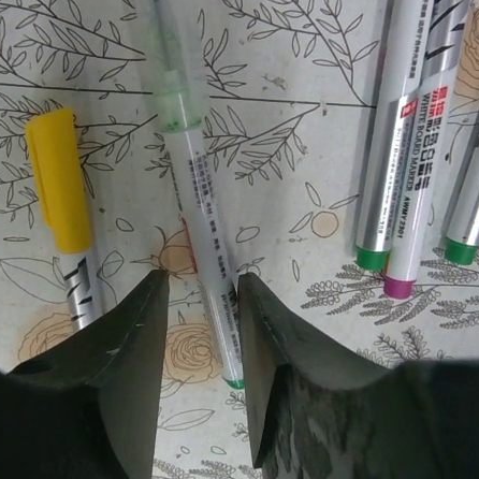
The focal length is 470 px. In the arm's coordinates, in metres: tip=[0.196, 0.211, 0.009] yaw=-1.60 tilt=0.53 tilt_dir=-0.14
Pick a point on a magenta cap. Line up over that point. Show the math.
Magenta cap: at (398, 288)
Where the gripper would land: (202, 281)
Error right in the image ≈ 0.064 m
Error up in the image ≈ -0.004 m
Image right, in the arm's axes = (cos(yaw), sin(yaw)) = (cos(-1.60), sin(-1.60)) = (-0.029, -1.000)
Image up, in the arm's axes = (-sin(yaw), cos(yaw)) = (1.000, -0.029)
Move = error right × image right + error up × image up = 0.064 × (-0.029, -1.000) + (-0.004) × (1.000, -0.029) = (-0.006, -0.064) m
Goal = tip + move = (0.196, 0.211) + (-0.006, -0.064) = (0.190, 0.147) m
Distance to move = √((-0.006)² + (-0.064)²) = 0.064 m
Already lined up (within 0.02 m)? 0.064 ≥ 0.02, so no
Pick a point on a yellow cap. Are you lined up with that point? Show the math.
Yellow cap: at (54, 154)
Where the gripper would land: (202, 281)
Error right in the image ≈ -0.041 m
Error up in the image ≈ 0.044 m
Image right, in the arm's axes = (cos(yaw), sin(yaw)) = (cos(-1.60), sin(-1.60)) = (-0.029, -1.000)
Image up, in the arm's axes = (-sin(yaw), cos(yaw)) = (1.000, -0.029)
Move = error right × image right + error up × image up = -0.041 × (-0.029, -1.000) + 0.044 × (1.000, -0.029) = (0.045, 0.040) m
Goal = tip + move = (0.196, 0.211) + (0.045, 0.040) = (0.241, 0.251) m
Distance to move = √(0.045² + 0.040²) = 0.060 m
Lined up (within 0.02 m)? 0.060 ≥ 0.02, so no
